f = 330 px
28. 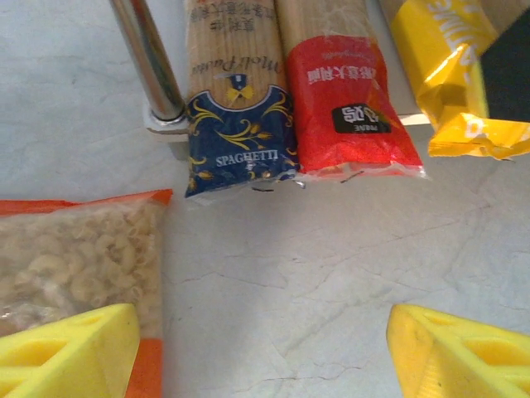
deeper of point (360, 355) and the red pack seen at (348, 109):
point (360, 355)
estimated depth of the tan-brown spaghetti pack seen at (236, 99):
22.2 cm
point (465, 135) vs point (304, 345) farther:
point (304, 345)
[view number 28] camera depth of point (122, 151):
31.0 cm
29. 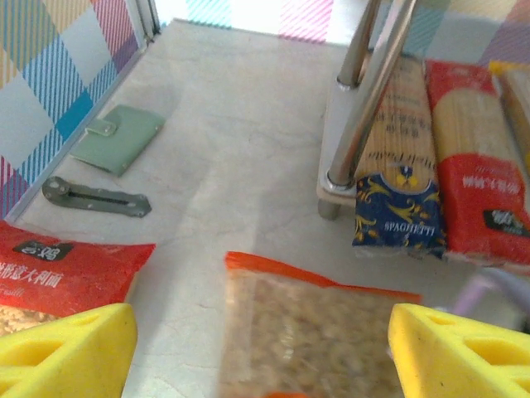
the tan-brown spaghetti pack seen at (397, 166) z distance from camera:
30.2 cm
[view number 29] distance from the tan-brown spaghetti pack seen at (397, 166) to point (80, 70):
47.7 cm
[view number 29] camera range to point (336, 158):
30.2 cm
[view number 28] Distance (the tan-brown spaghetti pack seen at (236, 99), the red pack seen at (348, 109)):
7.5 cm
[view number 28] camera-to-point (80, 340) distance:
6.8 cm
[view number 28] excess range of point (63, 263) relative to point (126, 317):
13.5 cm
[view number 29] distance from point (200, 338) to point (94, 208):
19.6 cm
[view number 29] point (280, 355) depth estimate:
28.6 cm
